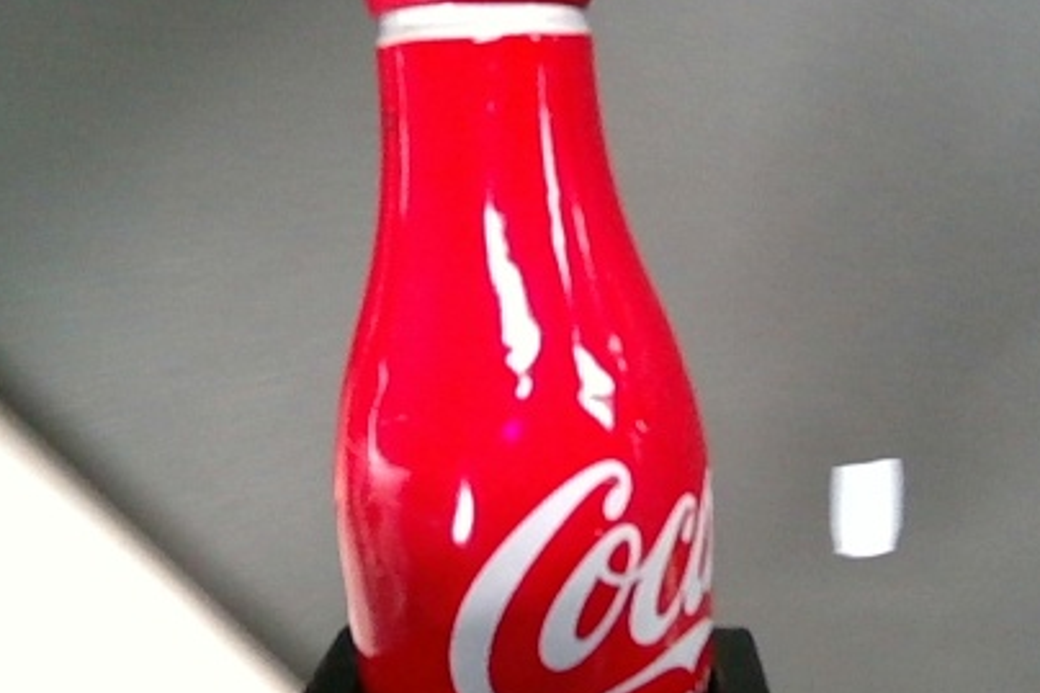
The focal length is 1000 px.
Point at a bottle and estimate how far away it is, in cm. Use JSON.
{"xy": [523, 475], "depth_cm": 10.9}
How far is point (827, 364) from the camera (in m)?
0.30
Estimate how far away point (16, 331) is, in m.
0.31
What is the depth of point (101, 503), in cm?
31.5
